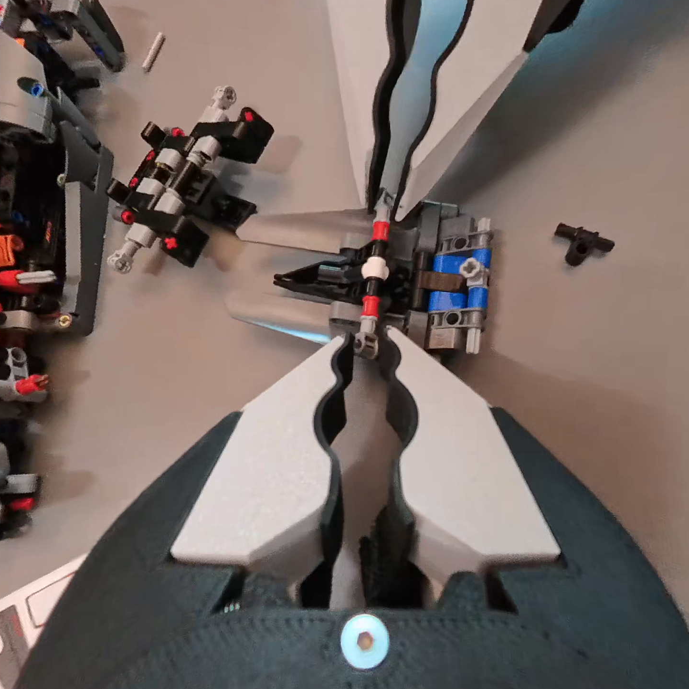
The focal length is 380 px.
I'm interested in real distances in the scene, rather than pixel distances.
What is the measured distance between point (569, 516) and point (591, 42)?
23.2cm

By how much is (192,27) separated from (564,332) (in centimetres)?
26.0

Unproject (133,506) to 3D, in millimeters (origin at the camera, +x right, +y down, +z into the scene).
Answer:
(-38, 30, 71)

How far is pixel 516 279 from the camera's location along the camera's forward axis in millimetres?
167

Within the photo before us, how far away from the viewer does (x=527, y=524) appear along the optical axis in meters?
0.06

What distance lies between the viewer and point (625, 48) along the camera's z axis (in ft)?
0.62

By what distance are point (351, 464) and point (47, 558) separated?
141 mm

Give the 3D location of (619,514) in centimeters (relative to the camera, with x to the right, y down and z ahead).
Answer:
(10.5, 6.5, 13.5)

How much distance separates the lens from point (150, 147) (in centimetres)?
22.1

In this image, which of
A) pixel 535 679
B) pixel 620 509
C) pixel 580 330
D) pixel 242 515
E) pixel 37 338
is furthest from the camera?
pixel 37 338

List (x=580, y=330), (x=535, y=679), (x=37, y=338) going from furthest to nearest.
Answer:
(x=37, y=338) → (x=580, y=330) → (x=535, y=679)

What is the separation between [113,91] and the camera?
0.24 m

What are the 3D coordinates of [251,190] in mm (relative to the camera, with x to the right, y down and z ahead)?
(-45, -76, 204)

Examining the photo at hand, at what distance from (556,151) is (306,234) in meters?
0.12

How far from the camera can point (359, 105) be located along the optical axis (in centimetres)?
13.7

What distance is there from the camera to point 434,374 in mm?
106

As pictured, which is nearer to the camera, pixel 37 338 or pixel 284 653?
pixel 284 653

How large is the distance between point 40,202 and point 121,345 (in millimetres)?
84

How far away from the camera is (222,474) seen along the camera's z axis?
7.7cm

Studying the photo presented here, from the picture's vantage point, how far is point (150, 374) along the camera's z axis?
186 millimetres

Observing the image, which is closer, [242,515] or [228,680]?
[228,680]

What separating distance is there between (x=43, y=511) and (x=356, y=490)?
143 mm

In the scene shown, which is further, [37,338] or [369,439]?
[37,338]
